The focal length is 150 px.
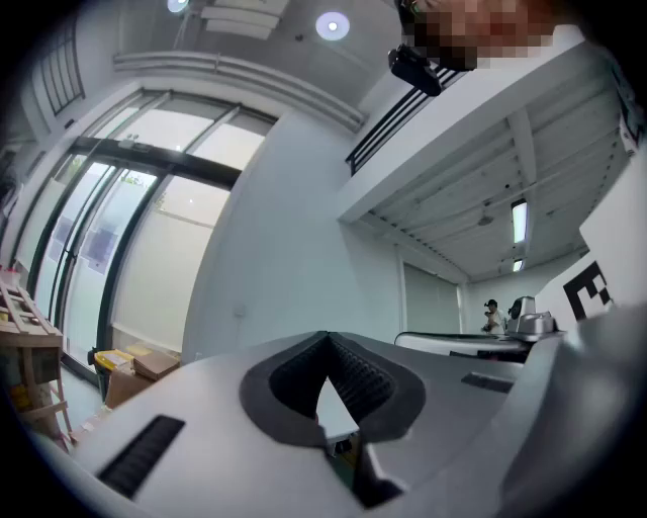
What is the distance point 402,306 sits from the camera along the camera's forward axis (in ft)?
6.506

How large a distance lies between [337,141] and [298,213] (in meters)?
1.951

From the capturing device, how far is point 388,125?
166.7 cm

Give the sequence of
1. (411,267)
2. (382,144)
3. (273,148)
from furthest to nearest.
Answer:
(411,267) > (382,144) > (273,148)

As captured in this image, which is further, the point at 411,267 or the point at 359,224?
the point at 411,267

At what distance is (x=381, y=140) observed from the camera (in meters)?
1.751

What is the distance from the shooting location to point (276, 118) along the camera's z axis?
7.141 feet

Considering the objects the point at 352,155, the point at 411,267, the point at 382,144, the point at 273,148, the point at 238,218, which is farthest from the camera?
the point at 411,267

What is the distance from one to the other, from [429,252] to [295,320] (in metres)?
2.831

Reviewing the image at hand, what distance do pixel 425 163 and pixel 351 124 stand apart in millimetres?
2449

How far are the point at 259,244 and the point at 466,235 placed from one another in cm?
323.2

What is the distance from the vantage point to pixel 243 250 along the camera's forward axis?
1151mm

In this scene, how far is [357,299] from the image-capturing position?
160.9 cm

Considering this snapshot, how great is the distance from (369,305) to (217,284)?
4.985 feet

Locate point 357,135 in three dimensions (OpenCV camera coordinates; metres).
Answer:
(0.669, -2.501, 2.606)

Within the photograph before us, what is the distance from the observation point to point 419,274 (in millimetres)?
2867

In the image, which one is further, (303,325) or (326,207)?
(326,207)

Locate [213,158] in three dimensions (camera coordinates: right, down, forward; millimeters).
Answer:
(-1414, -1259, 1491)

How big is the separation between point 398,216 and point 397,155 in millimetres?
1032

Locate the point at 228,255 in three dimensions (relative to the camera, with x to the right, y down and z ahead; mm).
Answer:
(-752, -11, 1084)

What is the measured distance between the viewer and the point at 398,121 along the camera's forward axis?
4.827ft

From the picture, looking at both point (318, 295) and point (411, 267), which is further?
point (411, 267)

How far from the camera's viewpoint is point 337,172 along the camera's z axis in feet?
6.807
